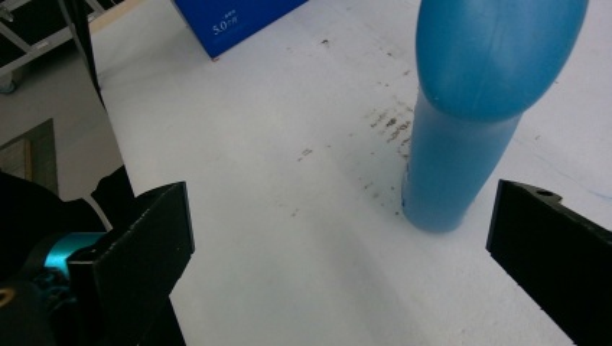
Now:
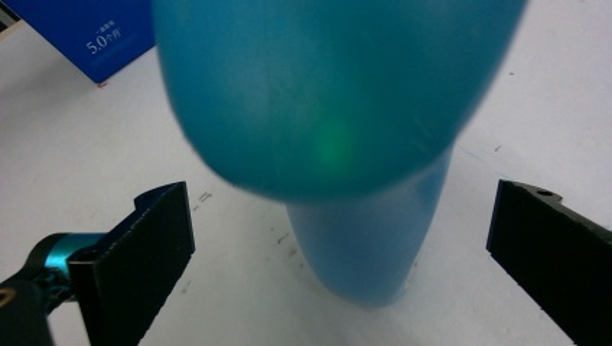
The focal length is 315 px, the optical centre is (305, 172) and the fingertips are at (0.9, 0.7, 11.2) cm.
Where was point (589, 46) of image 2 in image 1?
out of view
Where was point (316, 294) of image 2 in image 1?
[390, 223]
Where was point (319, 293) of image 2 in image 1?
[393, 222]
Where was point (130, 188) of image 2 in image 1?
[246, 140]
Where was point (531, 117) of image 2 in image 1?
[567, 116]
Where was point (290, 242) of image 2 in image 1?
[375, 188]
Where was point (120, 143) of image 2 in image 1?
[235, 106]
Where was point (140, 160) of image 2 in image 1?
[253, 120]
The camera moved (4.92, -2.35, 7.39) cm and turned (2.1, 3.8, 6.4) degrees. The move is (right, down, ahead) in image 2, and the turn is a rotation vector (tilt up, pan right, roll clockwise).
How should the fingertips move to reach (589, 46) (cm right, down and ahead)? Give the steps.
In image 1: out of view, so can't triangulate
Depth by eye ≈ 20.1 cm
Right of the camera ≈ 18.3 cm
Down from the camera ≈ -8.1 cm
Offset = (right, down, depth) - fingertips = (18.3, -8.1, 20.1) - (0.9, 0.7, 11.2) = (17.4, -8.8, 8.9) cm
Between the fingers? no
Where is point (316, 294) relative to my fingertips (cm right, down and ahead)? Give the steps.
In image 1: (390, 223)
Lens distortion: small
With the camera's turn undone = (390, 223) rotated by (-2.1, -3.8, -6.4) degrees = (374, 225)
Shift in y = 225 - 294 = -69 px
Pixels from centre = 225 - 172 = 53 px
Depth = (focal length · move down - pixels from centre · move ahead) / shift = (315 · (-2.35) - 53 · 7.39) / (-69) = (-740.25 - 391.67) / (-69) = -1131.92 / (-69) = 16.4 cm
Right of the camera = (x - centre x) · depth / focal length = (316 - 305) · 16.4 / 315 = 0.6 cm
Down from the camera = (y - centre y) · depth / focal length = (294 - 172) · 16.4 / 315 = 6.4 cm
Offset = (right, down, depth) - fingertips = (0.6, 6.4, 16.4) - (0.9, 0.7, 11.2) = (-0.3, 5.7, 5.2) cm
Between the fingers? no
